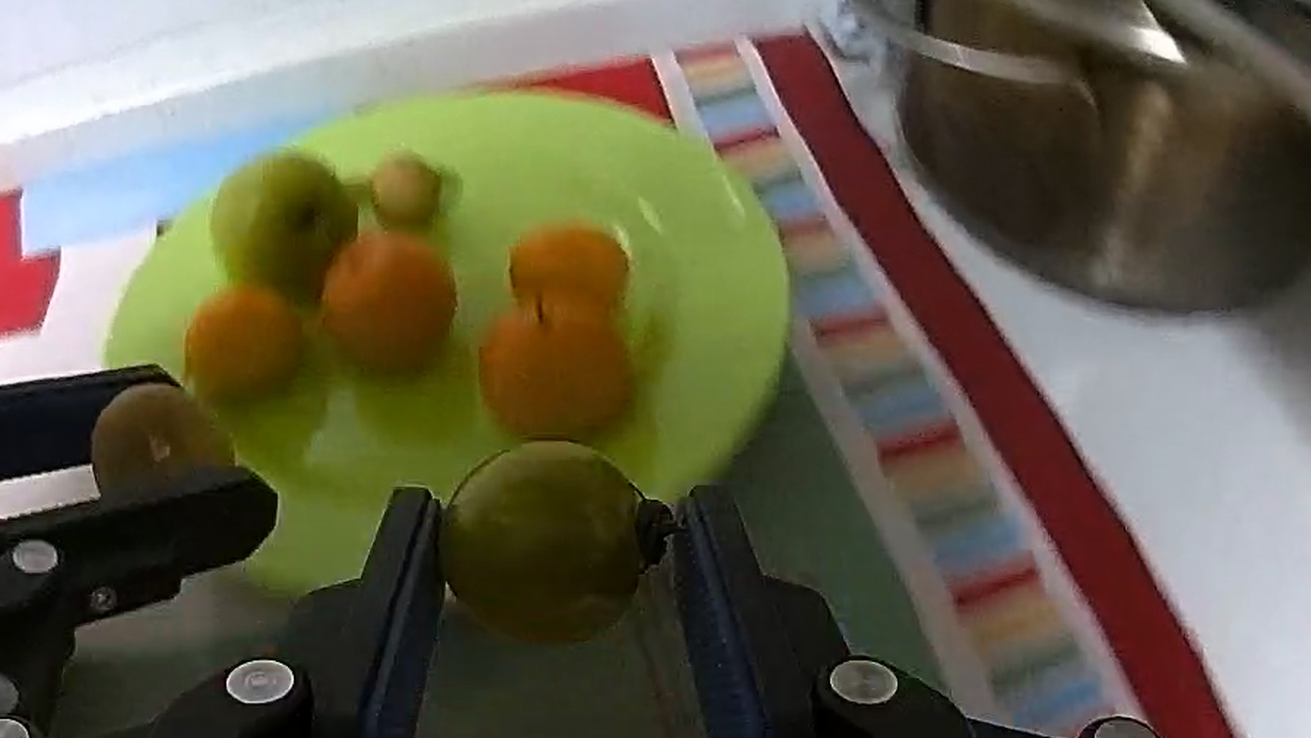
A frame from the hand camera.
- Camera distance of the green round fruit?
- 10.8 centimetres.
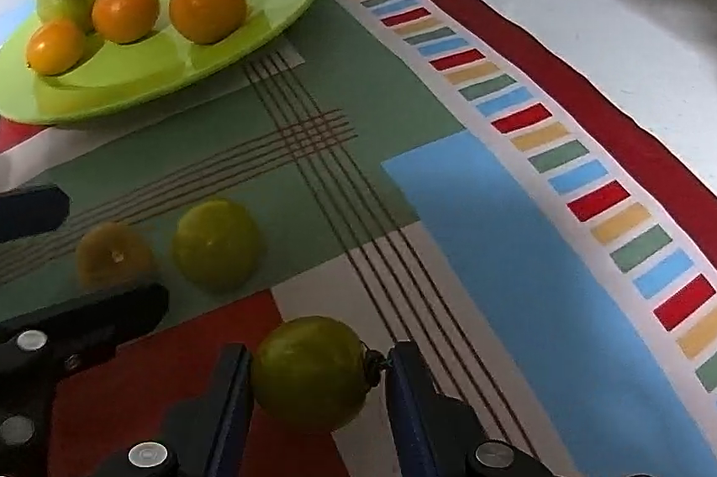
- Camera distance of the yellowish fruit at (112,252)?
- 15.6 centimetres.
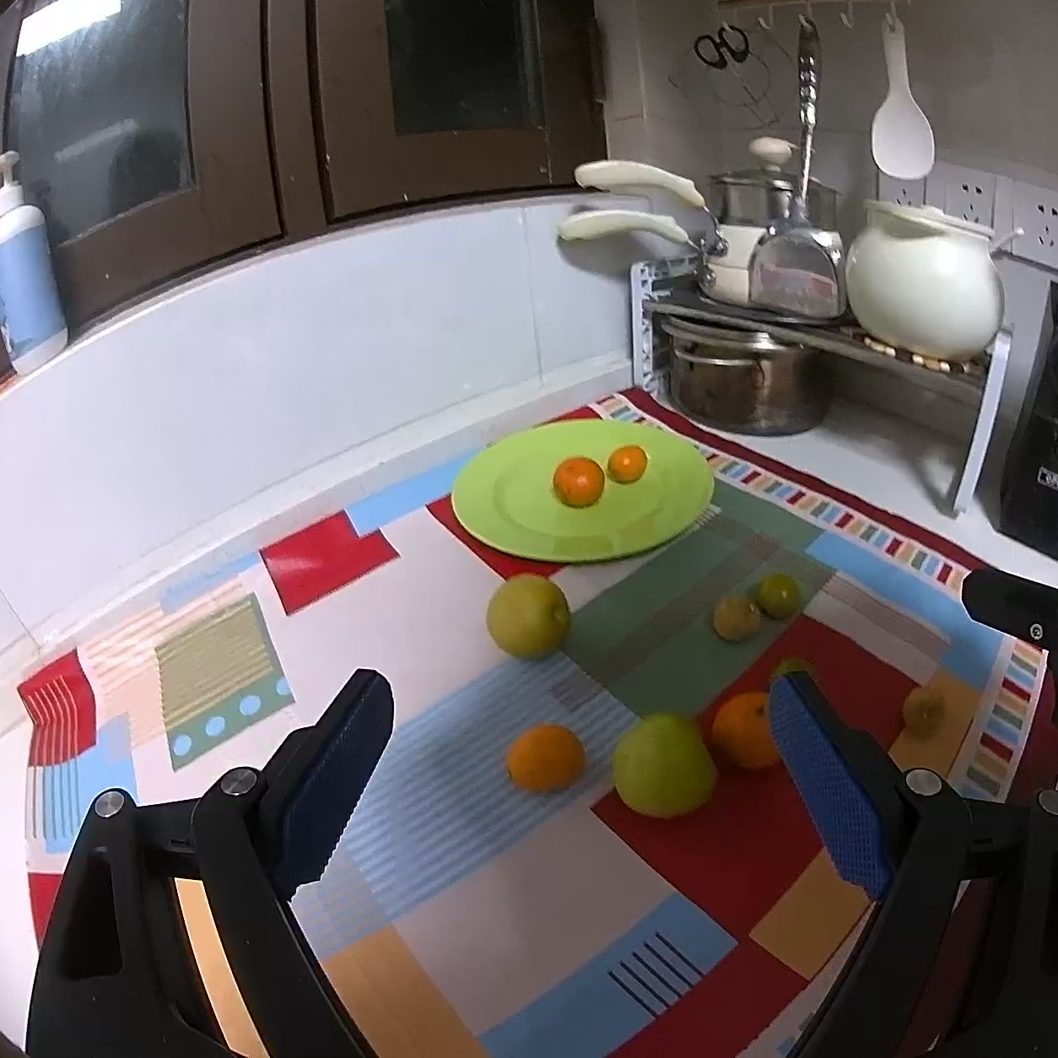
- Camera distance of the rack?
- 41.8 centimetres.
